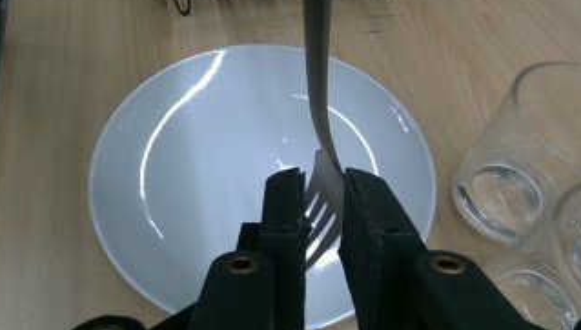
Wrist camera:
Tell me how far into the scene the white plate at 177,168 sits, measured from the camera. (Unit: millimetres)
approx. 248 mm
What distance is point 177,281 from the camera at? (Unit: millimetres)
approx. 200 mm
At what distance from the camera does point 75,319 appear? (Unit: millimetres)
approx. 201 mm
How far would I have to move to get from point 288,8 to the white plate at 177,168 in a straight line? (Unit: millimetres)
approx. 195 mm
Tell me how far it is between point 113,24 and point 2,195. (Unit: millimetres)
approx. 170 mm
How far from point 31,270 is point 177,281? (Unit: millimetres)
approx. 86 mm
What distance is point 2,195 from the camera at? (Unit: millimetres)
approx. 238 mm
Which of point 31,270 and point 113,24 is at the front, depth-wise?
point 31,270
